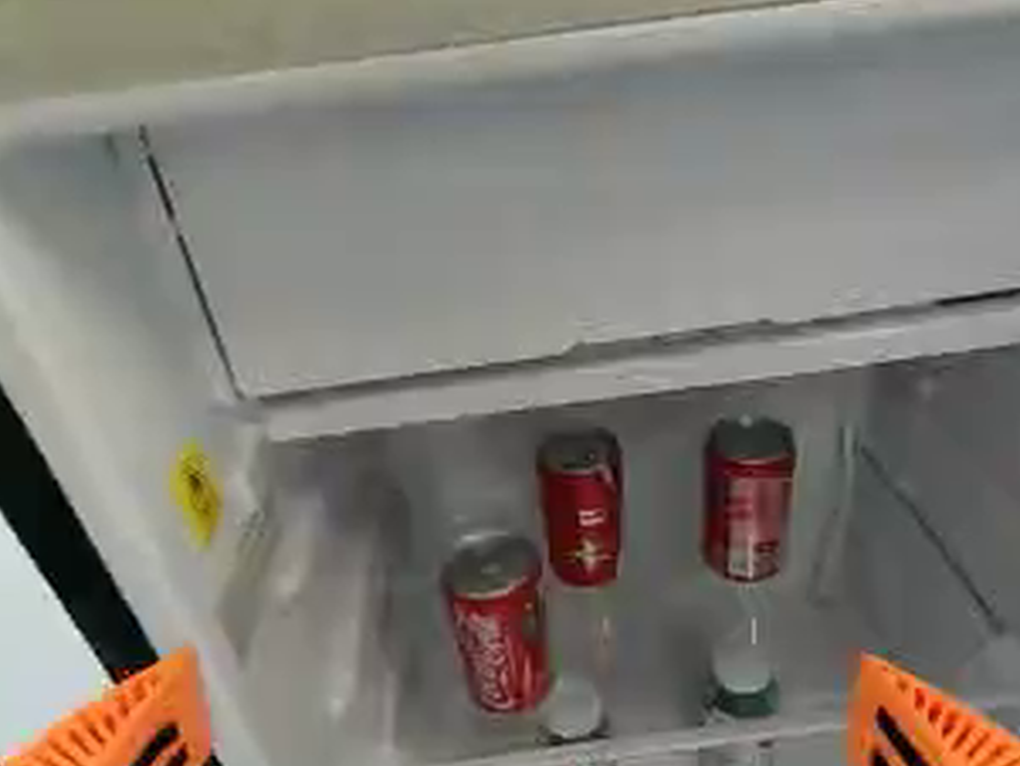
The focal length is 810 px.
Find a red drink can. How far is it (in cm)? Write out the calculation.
Location: (489, 584)
Edge pixels: (488, 530), (500, 709)
Span in pixels = √((500 − 488)² + (709 − 530)²) = 179 px
Physical span ≈ 10.7 cm
Distance = focal length × physical span / span in pixels = 810 × 10.7 / 179 = 48.4 cm
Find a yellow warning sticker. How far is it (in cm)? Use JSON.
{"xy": [194, 489], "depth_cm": 28.7}
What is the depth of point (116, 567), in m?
0.25
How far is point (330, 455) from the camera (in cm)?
45.6
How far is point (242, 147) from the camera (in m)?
0.26
